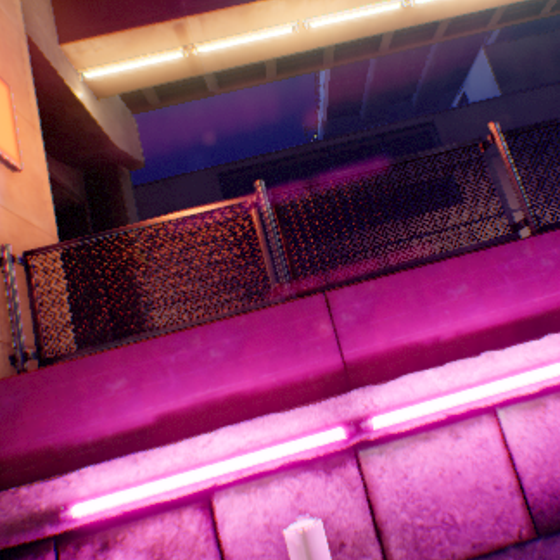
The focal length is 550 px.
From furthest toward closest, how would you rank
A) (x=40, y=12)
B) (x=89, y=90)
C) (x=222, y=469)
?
(x=89, y=90) → (x=40, y=12) → (x=222, y=469)

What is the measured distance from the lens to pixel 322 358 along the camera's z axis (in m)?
4.76

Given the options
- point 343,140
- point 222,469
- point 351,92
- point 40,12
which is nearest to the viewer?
point 222,469

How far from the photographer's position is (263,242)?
18.3 feet

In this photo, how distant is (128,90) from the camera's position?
1273cm

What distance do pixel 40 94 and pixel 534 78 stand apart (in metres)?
25.3

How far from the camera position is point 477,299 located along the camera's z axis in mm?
4775

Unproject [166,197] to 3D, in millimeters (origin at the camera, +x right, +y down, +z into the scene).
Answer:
(-5367, -4084, 27027)

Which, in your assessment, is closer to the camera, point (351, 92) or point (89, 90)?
point (89, 90)

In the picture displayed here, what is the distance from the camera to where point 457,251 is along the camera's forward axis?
5470 mm

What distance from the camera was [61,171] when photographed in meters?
13.5

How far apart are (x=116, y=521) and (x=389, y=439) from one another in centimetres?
223

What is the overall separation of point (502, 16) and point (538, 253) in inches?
580

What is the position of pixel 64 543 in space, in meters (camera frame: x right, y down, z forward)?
(-1.63, 2.00, 4.56)

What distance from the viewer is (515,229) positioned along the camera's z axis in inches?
215

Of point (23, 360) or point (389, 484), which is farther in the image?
point (23, 360)

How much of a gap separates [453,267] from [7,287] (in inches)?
163

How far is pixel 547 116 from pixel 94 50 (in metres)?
23.7

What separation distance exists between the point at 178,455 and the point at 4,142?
3.97m

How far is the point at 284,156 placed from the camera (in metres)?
27.1

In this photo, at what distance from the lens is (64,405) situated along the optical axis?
4806 millimetres

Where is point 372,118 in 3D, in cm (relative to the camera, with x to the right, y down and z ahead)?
(911, -1580, 5201)

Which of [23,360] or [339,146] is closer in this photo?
[23,360]
